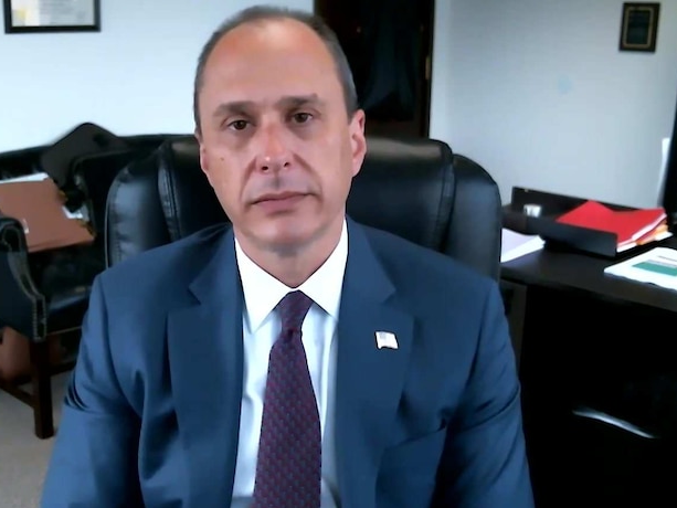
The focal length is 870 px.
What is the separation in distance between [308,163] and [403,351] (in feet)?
0.95

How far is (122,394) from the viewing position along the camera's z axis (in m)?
1.19

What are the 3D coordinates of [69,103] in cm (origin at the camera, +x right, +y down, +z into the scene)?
(-109, -61, 347)

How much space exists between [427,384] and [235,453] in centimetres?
27

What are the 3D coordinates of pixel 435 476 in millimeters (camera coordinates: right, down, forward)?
(135, 310, 1233)

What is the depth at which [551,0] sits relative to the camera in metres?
4.60

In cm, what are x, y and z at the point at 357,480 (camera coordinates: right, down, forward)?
(2, 30, 115)

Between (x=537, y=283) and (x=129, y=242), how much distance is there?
1.04m

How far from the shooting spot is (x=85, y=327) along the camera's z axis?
1.24 meters

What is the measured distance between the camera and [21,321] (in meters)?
2.82

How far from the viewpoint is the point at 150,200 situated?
4.65ft

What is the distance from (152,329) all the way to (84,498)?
0.80 feet

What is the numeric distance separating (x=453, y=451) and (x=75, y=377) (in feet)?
1.78

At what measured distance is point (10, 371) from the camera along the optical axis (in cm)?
322

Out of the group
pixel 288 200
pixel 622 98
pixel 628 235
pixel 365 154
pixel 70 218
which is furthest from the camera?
pixel 622 98

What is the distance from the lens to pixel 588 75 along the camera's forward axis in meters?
4.54

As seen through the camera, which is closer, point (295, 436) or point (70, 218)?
point (295, 436)

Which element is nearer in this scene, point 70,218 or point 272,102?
point 272,102

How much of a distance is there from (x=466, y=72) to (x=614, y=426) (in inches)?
128

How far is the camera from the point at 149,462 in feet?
3.85

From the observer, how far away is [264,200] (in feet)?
3.69

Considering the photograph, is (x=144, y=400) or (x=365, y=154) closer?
(x=144, y=400)

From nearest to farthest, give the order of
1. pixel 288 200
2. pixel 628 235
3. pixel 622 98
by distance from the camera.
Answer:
pixel 288 200 < pixel 628 235 < pixel 622 98
